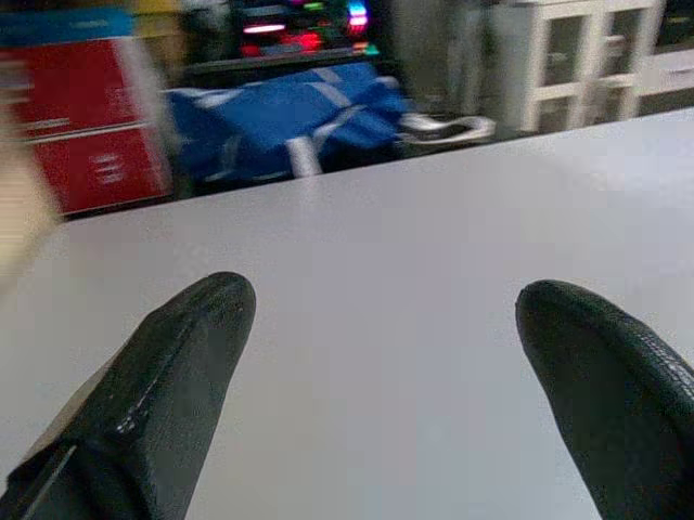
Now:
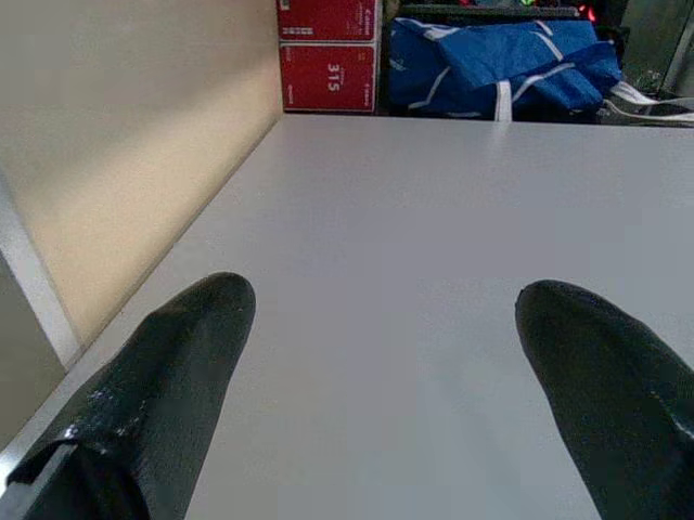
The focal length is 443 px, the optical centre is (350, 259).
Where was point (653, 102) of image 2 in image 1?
[441, 125]
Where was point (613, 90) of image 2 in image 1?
[401, 122]
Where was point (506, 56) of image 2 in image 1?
[293, 111]
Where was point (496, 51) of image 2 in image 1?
[280, 108]
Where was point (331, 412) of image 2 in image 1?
out of view
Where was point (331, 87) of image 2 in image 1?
[108, 179]
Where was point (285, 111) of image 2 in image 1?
[61, 217]
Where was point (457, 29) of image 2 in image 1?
[235, 92]
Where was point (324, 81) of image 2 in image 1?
[99, 175]
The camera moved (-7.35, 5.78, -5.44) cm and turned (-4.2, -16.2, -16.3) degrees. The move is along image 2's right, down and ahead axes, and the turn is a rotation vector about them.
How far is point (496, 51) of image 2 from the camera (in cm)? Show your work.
Same point in image 1: (280, 108)
Lens distortion: small
Without the rotation = (280, 108) rotated by (4.2, 16.2, 16.3) degrees = (456, 73)
Shift in x = 456 - 496 = -40 px
Pixels from centre = 456 - 350 = 106 px
Depth = (focal length * move right - pixels from centre * move ahead) / shift = (443 * (-7.35) - 106 * (-5.44)) / (-40) = (-3256.05 - (-576.64)) / (-40) = -2679.41 / (-40) = 67.0 cm
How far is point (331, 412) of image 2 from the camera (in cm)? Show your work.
Same point in image 1: out of view, so can't triangulate
Estimated depth ≈ 21.7 cm
